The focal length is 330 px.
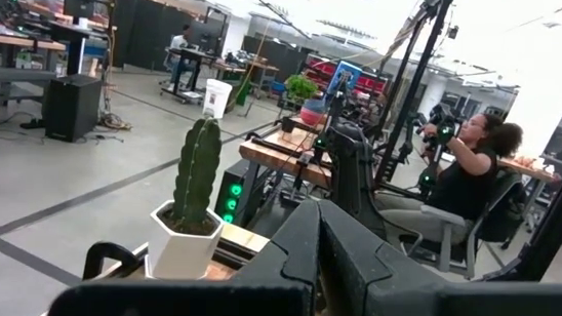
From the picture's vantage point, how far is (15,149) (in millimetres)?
2997

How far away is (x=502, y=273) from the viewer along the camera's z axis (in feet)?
2.151

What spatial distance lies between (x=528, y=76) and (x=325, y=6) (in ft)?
10.531

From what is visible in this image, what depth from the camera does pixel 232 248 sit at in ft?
2.803

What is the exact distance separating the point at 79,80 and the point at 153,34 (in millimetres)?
2982

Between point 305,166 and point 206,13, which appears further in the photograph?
point 206,13

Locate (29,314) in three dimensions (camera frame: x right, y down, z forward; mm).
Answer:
(-1136, 707, 1516)

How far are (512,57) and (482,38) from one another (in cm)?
51.3

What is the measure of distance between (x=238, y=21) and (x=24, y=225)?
473.8 centimetres

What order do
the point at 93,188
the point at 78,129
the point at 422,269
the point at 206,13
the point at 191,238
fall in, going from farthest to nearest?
the point at 206,13 → the point at 78,129 → the point at 93,188 → the point at 191,238 → the point at 422,269

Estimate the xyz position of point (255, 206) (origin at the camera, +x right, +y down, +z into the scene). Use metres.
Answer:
(-0.199, 0.390, 2.671)

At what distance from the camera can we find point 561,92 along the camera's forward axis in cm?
437.1

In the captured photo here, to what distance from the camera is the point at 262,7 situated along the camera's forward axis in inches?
222.78

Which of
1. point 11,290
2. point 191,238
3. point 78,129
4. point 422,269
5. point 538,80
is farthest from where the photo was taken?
point 538,80

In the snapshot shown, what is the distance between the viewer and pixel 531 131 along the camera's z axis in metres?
4.577

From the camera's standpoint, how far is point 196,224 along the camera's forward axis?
25.98 inches

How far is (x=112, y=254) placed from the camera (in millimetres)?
673

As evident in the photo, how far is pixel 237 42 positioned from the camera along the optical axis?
19.308 ft

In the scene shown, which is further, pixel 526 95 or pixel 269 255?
pixel 526 95

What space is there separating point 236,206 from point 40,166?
177.7 cm

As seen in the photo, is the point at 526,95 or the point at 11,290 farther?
the point at 526,95

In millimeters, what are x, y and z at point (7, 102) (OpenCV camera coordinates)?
(-3018, -618, 3713)

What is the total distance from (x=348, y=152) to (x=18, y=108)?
4.446 meters
